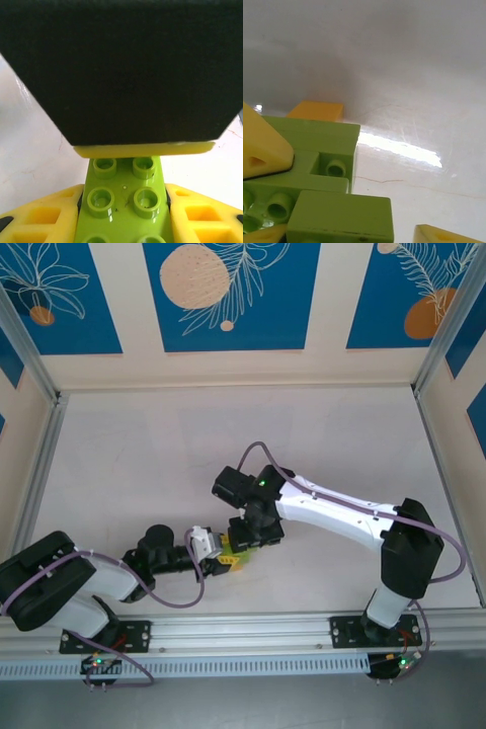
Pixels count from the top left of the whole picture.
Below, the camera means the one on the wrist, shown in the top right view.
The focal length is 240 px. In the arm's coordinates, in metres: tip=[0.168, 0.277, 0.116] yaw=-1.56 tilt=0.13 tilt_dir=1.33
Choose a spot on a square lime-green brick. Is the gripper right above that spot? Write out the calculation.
Square lime-green brick: at (340, 230)
Where the gripper would land: (354, 234)
Gap right in the picture ≈ -0.002 m
Gap up in the picture ≈ 0.018 m
Picture right, in the arm's axes = (cos(yaw), sin(yaw)) = (cos(-1.56), sin(-1.56)) = (0.011, -1.000)
Picture up, in the arm's axes = (-sin(yaw), cos(yaw)) = (1.000, 0.011)
Move = gap right × picture right + gap up × picture up = -0.002 × (0.011, -1.000) + 0.018 × (1.000, 0.011) = (0.018, 0.002) m
Goal = tip + move = (0.168, 0.277) + (0.018, 0.002) = (0.186, 0.279) m
Distance to move = √(0.018² + 0.002²) = 0.018 m
Lined up (within 0.02 m)? 0.018 < 0.02, so yes
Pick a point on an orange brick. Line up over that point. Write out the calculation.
Orange brick: at (316, 111)
Where the gripper would land: (354, 234)
Gap right in the picture ≈ -0.038 m
Gap up in the picture ≈ 0.023 m
Picture right, in the arm's axes = (cos(yaw), sin(yaw)) = (cos(-1.56), sin(-1.56)) = (0.011, -1.000)
Picture up, in the arm's axes = (-sin(yaw), cos(yaw)) = (1.000, 0.011)
Move = gap right × picture right + gap up × picture up = -0.038 × (0.011, -1.000) + 0.023 × (1.000, 0.011) = (0.023, 0.038) m
Goal = tip + move = (0.168, 0.277) + (0.023, 0.038) = (0.191, 0.315) m
Distance to move = √(0.023² + 0.038²) = 0.044 m
Lined up before the move (within 0.02 m)? 0.044 ≥ 0.02, so no
